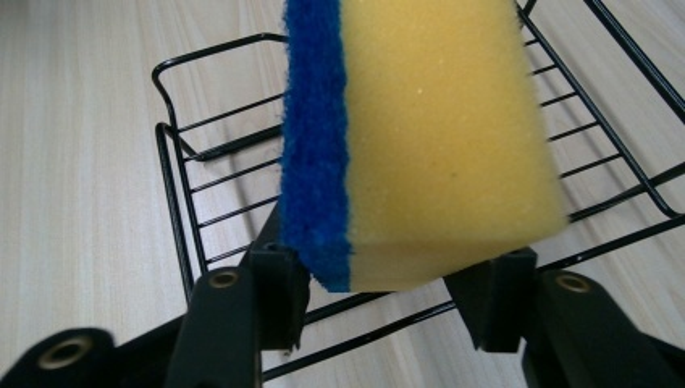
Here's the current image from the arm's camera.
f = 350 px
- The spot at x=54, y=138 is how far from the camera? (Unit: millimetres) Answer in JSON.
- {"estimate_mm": 225}
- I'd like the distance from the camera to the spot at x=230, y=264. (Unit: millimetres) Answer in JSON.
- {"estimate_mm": 187}
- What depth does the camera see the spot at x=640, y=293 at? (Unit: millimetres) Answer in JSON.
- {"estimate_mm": 167}
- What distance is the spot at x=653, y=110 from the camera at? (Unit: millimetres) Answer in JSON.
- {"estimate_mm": 199}
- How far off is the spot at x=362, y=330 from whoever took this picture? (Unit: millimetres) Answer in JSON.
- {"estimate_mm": 170}
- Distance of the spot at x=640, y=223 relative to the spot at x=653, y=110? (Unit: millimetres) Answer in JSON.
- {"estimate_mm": 71}
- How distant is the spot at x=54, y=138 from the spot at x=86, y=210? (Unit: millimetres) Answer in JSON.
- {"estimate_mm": 62}
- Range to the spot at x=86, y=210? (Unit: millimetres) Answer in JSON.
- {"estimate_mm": 205}
